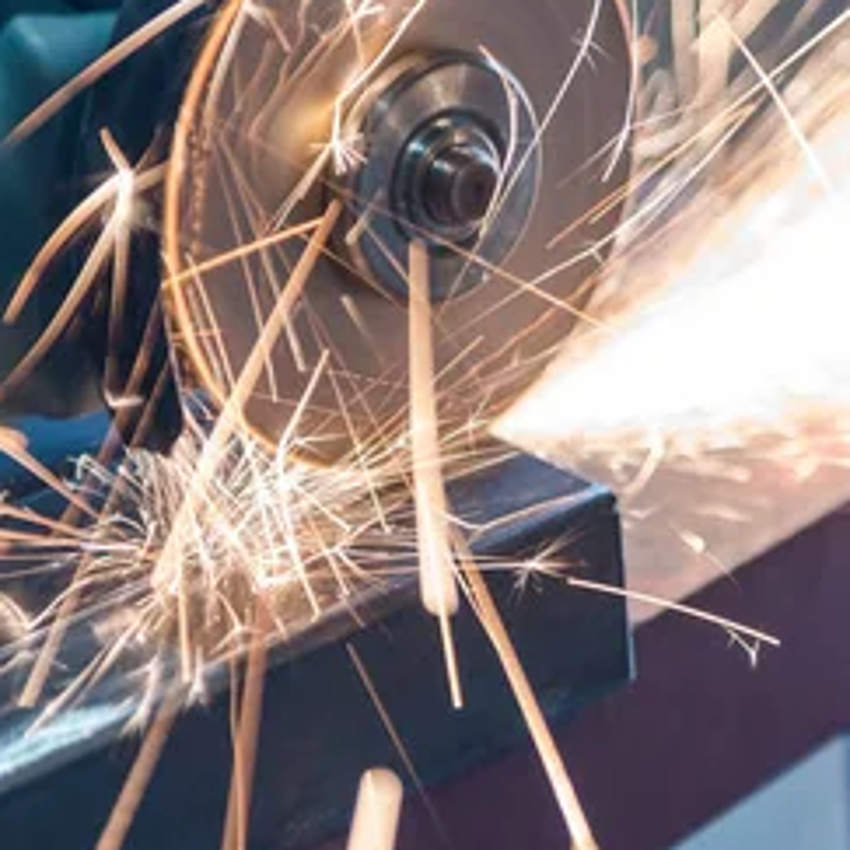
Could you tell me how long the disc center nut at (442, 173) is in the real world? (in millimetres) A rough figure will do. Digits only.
49
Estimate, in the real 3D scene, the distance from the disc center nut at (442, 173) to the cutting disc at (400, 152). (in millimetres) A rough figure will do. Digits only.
9
